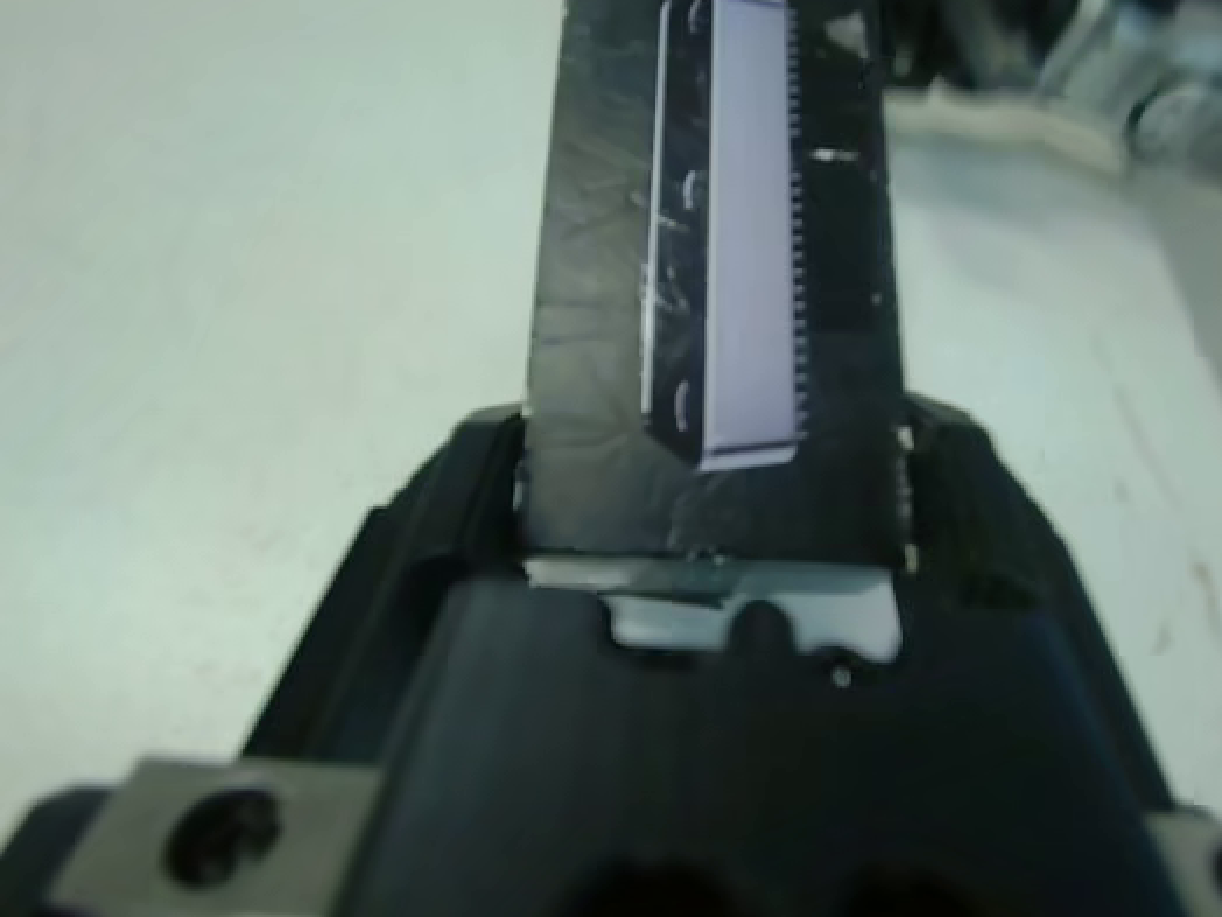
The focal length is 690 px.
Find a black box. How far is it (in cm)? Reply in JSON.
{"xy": [717, 358], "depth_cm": 10.1}
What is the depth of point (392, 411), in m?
0.196
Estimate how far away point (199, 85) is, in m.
0.242
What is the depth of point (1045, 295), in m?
0.289
